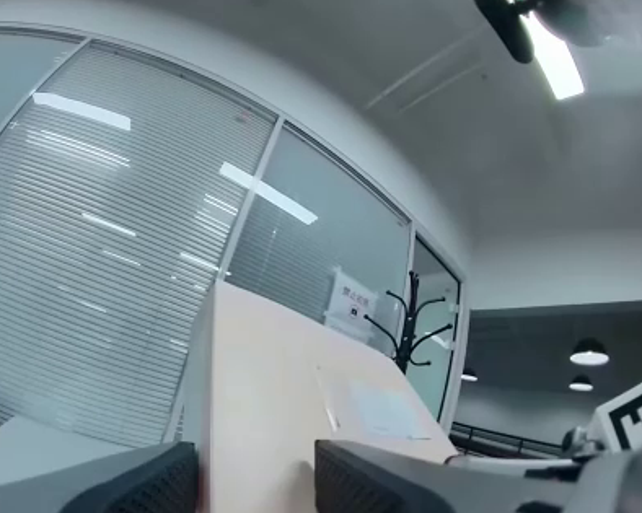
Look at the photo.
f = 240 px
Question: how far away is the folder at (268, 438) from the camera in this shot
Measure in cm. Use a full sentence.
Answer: The camera is separated from the folder at (268, 438) by 8.4 centimetres.

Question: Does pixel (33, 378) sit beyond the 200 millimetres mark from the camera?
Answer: Yep.

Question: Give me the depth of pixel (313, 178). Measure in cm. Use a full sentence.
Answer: In camera coordinates, pixel (313, 178) has a depth of 128.4 centimetres.

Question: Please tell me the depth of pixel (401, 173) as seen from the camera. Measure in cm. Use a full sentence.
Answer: From the lens, pixel (401, 173) is about 185.6 centimetres away.

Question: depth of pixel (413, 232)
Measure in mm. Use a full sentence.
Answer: Pixel (413, 232) is at a depth of 1714 millimetres.

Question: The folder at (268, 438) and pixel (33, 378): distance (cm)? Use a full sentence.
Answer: The folder at (268, 438) and pixel (33, 378) sit about 90.5 centimetres from each other.

